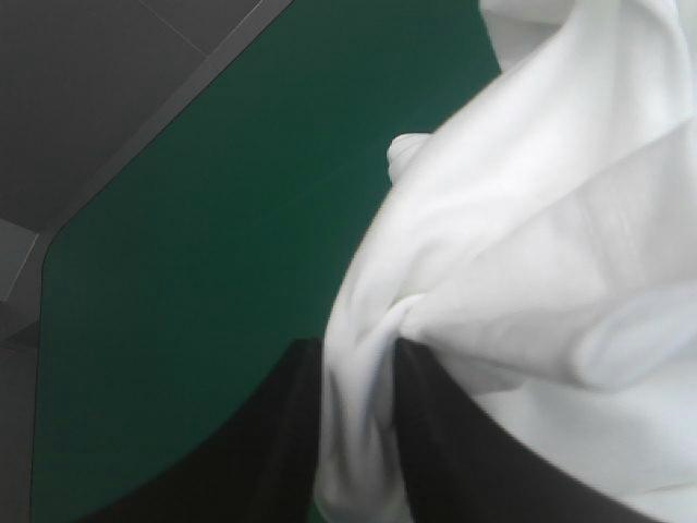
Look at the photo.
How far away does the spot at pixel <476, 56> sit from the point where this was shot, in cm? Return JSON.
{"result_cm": 30.2}

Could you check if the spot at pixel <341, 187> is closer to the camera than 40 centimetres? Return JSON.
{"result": true}

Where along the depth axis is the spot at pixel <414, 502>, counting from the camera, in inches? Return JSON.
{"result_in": 3.8}

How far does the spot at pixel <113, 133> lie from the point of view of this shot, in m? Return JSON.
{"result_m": 0.663}

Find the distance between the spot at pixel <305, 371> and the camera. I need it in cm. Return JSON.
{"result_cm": 10.1}

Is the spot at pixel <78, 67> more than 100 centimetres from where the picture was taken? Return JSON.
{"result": false}

